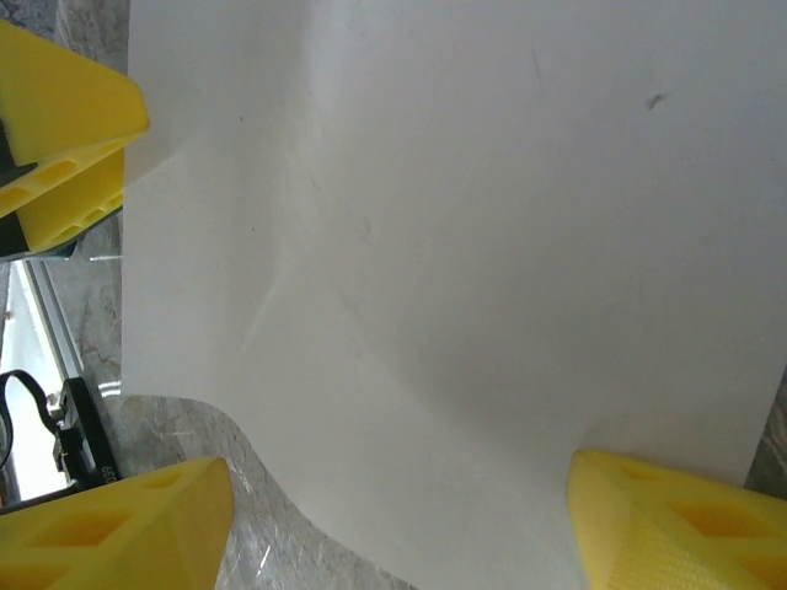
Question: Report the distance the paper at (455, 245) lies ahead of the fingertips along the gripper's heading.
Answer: 3.8 centimeters

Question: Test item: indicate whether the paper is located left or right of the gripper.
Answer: right

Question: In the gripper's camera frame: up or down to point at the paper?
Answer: up

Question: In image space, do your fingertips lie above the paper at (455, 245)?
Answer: no

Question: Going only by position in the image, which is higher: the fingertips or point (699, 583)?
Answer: the fingertips

